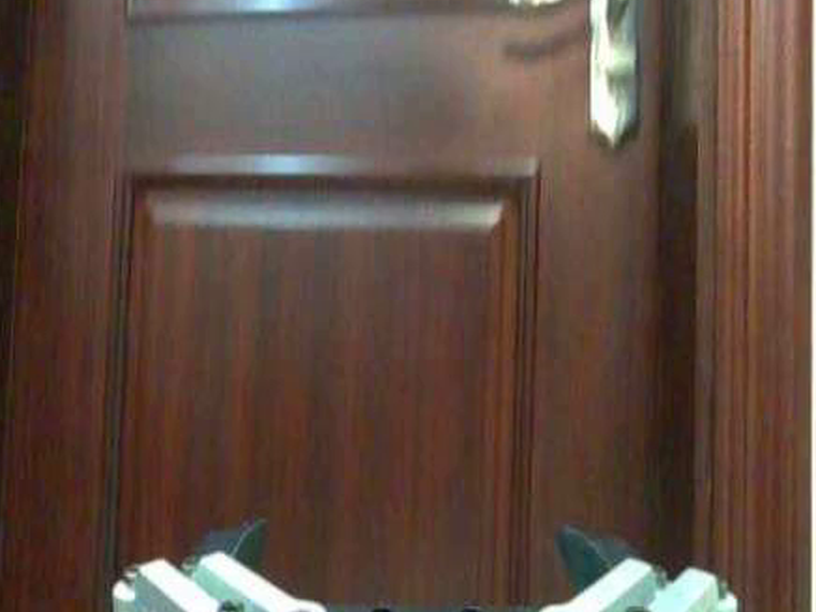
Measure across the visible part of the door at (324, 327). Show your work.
Physical size: about 65.9 cm
Edge pixels: (14, 327), (654, 327)
Size in pixels = 654 - 14 = 640 px
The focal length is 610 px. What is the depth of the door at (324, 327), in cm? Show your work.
Depth = focal length * physical size / size in pixels = 610 * 65.9 / 640 = 62.8 cm
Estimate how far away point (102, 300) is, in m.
0.648
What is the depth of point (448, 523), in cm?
59.0
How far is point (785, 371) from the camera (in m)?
0.444
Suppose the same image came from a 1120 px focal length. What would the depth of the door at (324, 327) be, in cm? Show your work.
Depth = focal length * physical size / size in pixels = 1120 * 65.9 / 640 = 115.3 cm
